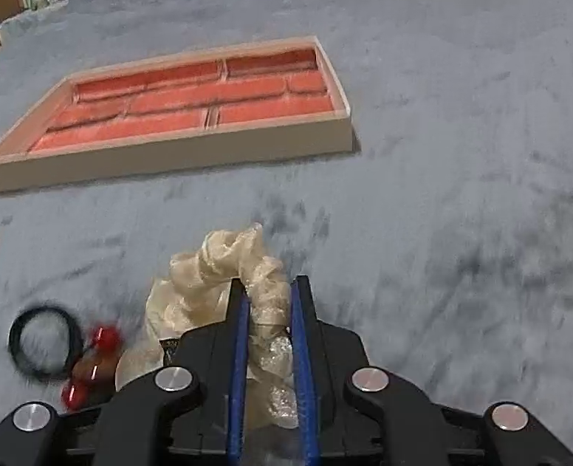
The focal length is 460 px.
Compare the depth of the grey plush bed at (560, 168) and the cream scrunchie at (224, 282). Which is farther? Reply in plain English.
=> The grey plush bed is further.
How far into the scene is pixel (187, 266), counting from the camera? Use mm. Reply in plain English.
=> Looks like 125 millimeters.
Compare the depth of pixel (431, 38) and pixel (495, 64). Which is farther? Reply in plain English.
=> Pixel (431, 38) is further.
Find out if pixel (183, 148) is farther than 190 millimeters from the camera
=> yep
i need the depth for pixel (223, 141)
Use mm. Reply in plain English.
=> Looks like 343 millimeters.
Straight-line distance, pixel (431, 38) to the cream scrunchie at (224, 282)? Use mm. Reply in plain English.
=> It's about 593 millimeters.
